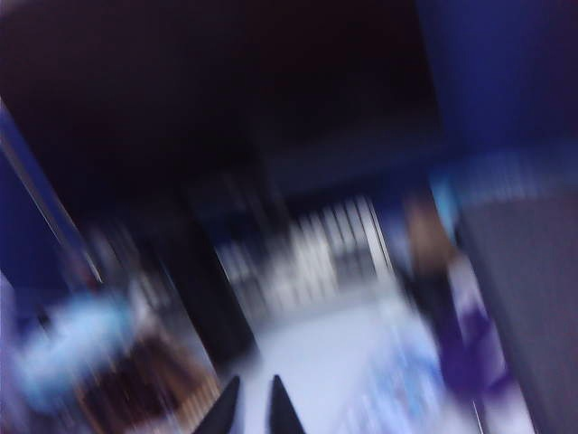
- jaw alignment to the bottle at (397, 379) (mm; use signs: + is right and up): (118, -308)
- fingers to the dark thermos cup at (212, 298) forward along the gripper's pointing direction (mm): 323
- depth to the bottle at (397, 379) (mm): 453
- the dark thermos cup at (212, 298) left or right of hand: left
